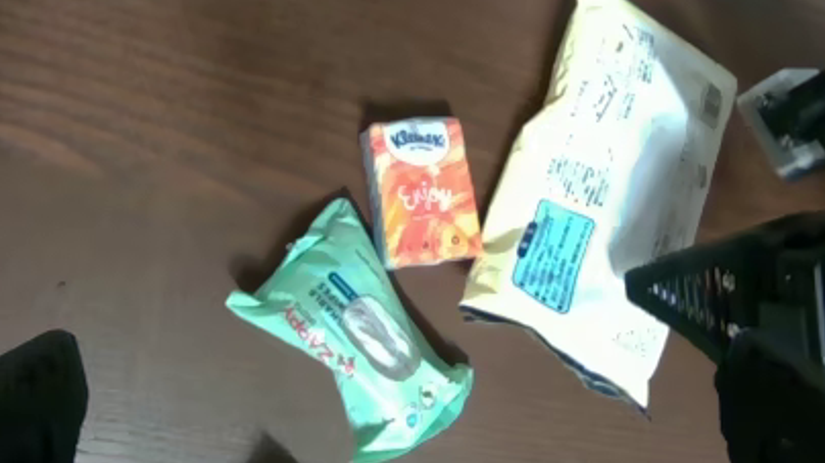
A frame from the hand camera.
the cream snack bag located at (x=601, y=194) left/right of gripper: Right.
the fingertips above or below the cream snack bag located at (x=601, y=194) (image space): Below.
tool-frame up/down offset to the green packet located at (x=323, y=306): 13.4 cm down.
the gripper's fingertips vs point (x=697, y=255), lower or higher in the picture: Lower.
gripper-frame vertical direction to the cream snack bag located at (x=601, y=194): Down.
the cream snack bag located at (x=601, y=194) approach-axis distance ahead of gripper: 24.7 cm.
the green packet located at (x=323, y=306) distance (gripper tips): 22.0 cm.
